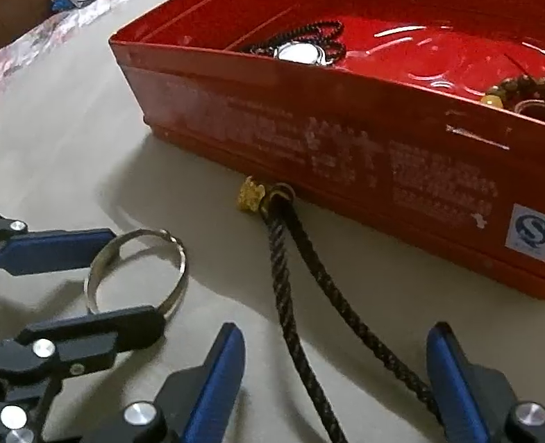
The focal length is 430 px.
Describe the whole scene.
An open red box holding a few beaded items sits on a pale surface. In front of it lies a dark braided cord with a small gold-coloured piece at its end. Black and blue gripper parts reach in from the left and the bottom, and the one on the left holds a thin metal ring.
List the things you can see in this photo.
There is a red box with some beaded items inside, a dark braided cord with a small gold-coloured piece, a metal ring, and parts of black and blue grippers on a pale surface.
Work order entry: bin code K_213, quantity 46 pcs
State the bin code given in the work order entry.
K_213
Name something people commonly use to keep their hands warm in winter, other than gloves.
Mittens
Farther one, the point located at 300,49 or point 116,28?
Point 116,28
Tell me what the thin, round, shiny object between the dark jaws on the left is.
It is a metal ring or bangle.
